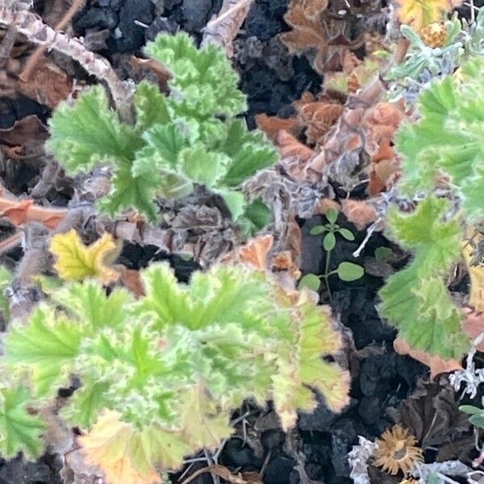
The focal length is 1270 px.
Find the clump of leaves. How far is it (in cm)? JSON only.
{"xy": [166, 133], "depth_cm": 65.1}
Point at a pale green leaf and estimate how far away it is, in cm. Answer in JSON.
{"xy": [89, 133], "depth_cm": 66.4}
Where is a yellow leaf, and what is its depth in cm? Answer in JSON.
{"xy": [84, 257], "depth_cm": 66.5}
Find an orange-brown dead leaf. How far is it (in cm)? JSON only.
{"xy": [427, 359], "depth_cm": 73.4}
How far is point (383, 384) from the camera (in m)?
0.776
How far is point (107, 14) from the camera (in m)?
0.845
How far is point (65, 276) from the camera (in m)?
0.666
